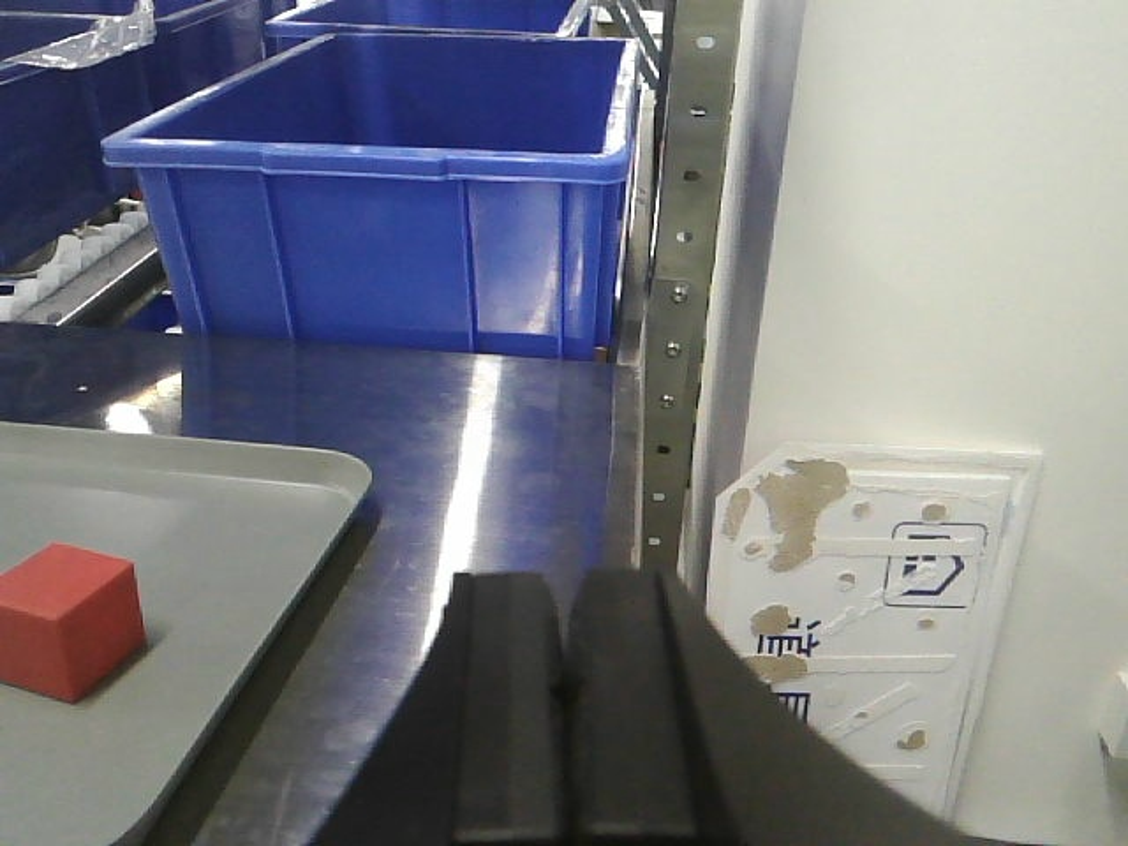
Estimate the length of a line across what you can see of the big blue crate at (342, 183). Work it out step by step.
True span ≈ 33.0 cm
Endpoints: (138, 171), (618, 200)
Span in pixels = √((618 − 138)² + (200 − 171)²) = 481 px
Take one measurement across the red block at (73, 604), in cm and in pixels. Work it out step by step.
True span ≈ 5.6 cm
Endpoints: (73, 547), (73, 702)
Span in pixels = 702 − 547 = 155 px
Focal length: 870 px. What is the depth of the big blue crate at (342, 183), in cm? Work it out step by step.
Distance from the camera = focal length × true span ÷ span in pixels = 870 × 33.0 ÷ 481 = 59.7 cm
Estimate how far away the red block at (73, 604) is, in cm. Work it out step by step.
Distance from the camera = focal length × true span ÷ span in pixels = 870 × 5.6 ÷ 155 = 31.4 cm
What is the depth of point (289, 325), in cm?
66.9
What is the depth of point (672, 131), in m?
0.713
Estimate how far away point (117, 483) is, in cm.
45.3
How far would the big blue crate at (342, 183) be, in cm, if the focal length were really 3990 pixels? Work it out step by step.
Distance from the camera = focal length × true span ÷ span in pixels = 3990 × 33.0 ÷ 481 = 273.7 cm
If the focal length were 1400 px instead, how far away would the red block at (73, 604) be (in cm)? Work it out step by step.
Distance from the camera = focal length × true span ÷ span in pixels = 1400 × 5.6 ÷ 155 = 50.6 cm
